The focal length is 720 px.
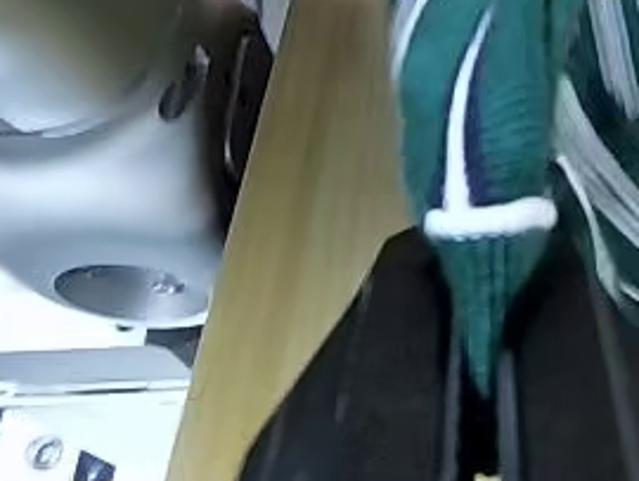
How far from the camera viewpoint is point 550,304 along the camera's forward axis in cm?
6.8

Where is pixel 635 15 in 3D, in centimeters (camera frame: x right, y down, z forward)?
(10.7, -7.7, 22.5)

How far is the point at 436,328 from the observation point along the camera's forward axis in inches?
2.68

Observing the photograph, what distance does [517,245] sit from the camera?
0.217 feet

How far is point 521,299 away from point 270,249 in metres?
0.16

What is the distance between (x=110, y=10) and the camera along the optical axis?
183 millimetres

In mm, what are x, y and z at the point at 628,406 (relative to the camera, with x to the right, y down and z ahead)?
(26, 15, 60)

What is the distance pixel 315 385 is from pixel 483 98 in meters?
0.03

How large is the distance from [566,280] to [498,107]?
0.02m

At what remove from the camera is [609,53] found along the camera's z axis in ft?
0.72

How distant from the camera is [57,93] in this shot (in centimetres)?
19.0

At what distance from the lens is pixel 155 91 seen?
238mm

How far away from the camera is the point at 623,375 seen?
61 mm

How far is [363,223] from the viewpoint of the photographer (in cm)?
22.1

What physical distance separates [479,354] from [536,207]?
15 mm

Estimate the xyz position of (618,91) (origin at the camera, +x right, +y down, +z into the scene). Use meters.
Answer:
(0.094, -0.047, 0.213)
